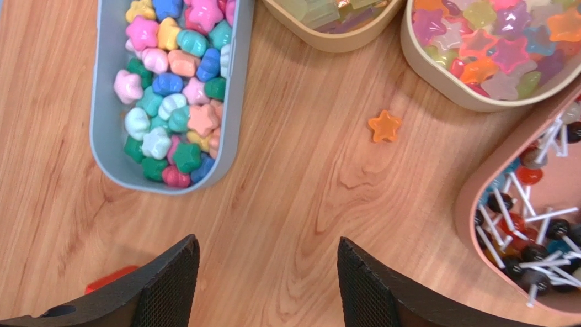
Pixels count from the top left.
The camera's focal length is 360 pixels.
Compute the depth of the pink tray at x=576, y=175 in camera coordinates. A rough figure will do. Tell me briefly. 9 inches, roughly.
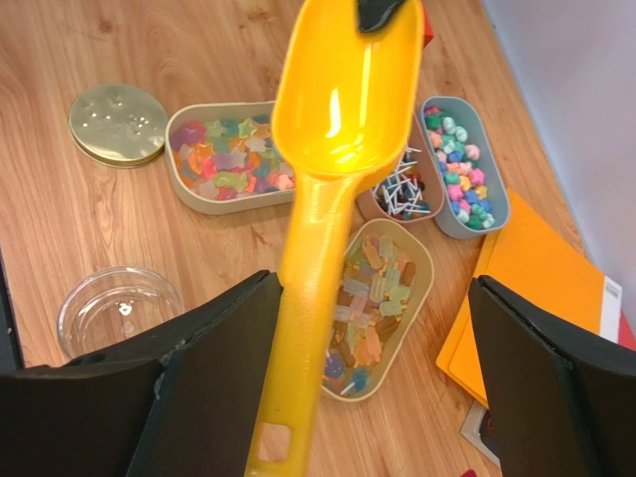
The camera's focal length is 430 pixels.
Compute the depth of the yellow scoop in camera coordinates. A rough figure will do. Tell me briefly. 8 inches, roughly.
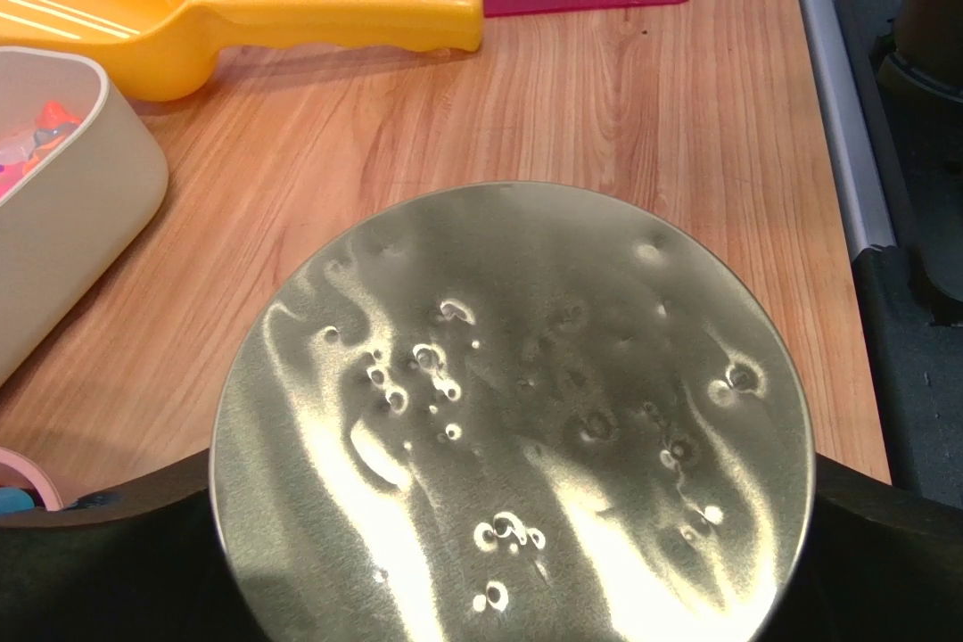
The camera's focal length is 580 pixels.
Compute the depth of the dented round gold lid in camera coordinates. A rough figure will do. Tell me briefly. 3 inches, roughly.
